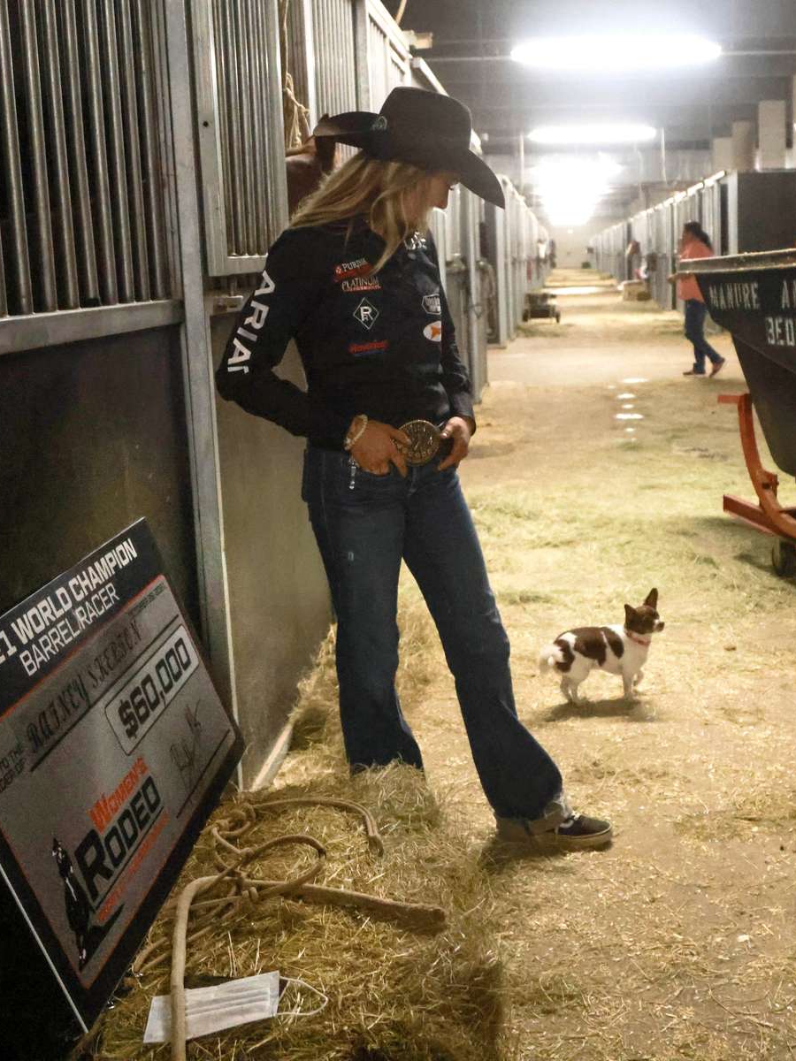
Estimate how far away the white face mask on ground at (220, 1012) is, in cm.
196.8
